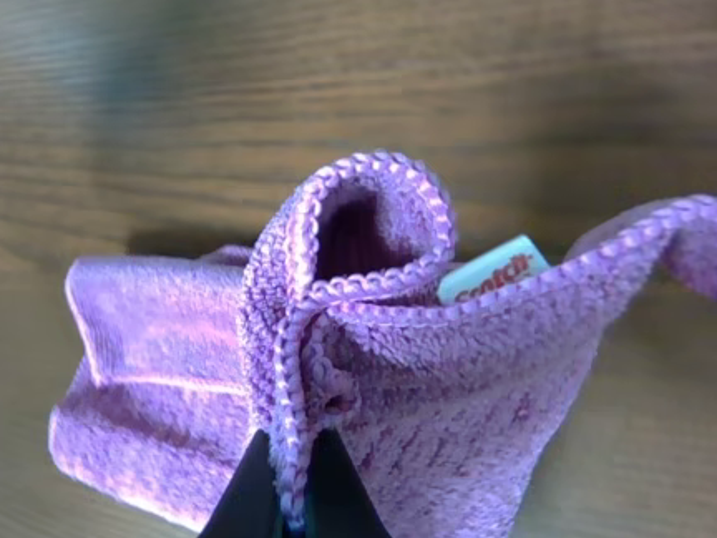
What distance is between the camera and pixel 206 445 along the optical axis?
184mm

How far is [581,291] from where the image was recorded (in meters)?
0.093

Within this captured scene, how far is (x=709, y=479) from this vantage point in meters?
0.168

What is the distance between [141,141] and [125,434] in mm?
144

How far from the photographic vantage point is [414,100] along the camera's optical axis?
21.7 cm

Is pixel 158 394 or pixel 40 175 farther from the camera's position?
pixel 40 175

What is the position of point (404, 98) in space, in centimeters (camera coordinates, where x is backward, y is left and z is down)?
(-21.8, -1.8, -6.8)

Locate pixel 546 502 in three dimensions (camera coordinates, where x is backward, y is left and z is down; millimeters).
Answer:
(-179, -59, 74)

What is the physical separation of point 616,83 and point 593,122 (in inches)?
0.59

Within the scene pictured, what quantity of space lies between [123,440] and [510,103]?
0.189 m

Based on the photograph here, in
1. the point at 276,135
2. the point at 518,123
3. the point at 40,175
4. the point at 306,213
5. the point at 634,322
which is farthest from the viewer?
the point at 40,175

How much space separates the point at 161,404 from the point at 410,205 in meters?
0.145

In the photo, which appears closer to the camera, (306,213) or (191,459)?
(306,213)

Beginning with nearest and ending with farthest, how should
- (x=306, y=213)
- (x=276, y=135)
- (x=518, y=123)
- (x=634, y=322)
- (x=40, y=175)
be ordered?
(x=306, y=213)
(x=634, y=322)
(x=518, y=123)
(x=276, y=135)
(x=40, y=175)

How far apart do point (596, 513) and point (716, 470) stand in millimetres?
35

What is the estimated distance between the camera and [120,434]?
192 mm

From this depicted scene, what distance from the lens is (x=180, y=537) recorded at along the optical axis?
0.216 m

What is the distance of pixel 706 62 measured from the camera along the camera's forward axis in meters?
0.187

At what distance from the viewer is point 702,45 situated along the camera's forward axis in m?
0.189

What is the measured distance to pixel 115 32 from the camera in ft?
0.909

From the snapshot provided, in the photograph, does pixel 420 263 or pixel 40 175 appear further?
pixel 40 175

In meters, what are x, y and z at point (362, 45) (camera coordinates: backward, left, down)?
(-0.228, -0.001, -0.094)

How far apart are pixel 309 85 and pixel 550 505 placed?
183 mm
